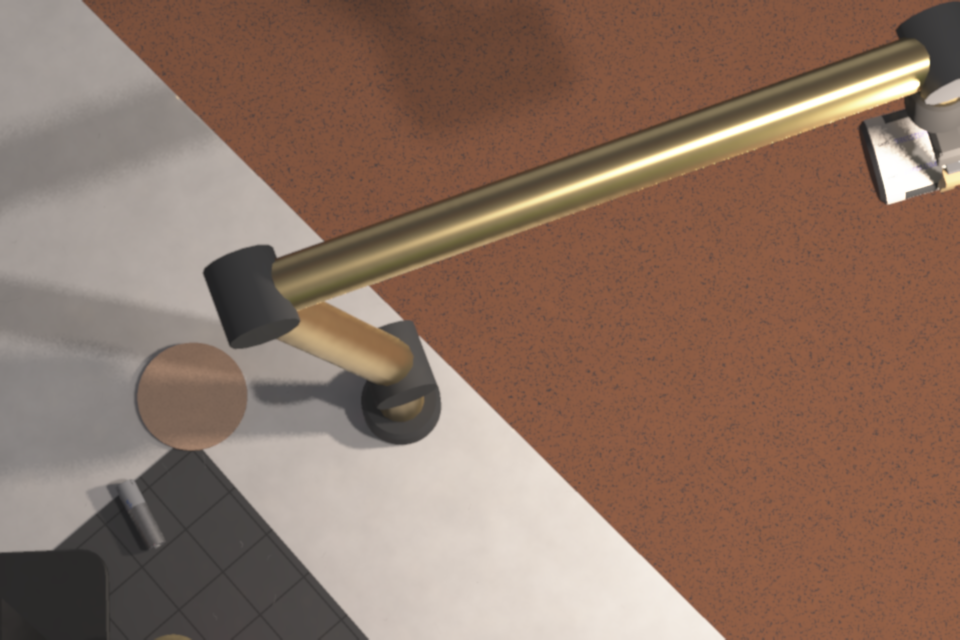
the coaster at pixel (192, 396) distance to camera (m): 2.88
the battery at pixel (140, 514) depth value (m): 2.84
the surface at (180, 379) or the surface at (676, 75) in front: surface at (180, 379)
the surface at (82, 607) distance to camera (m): 2.83
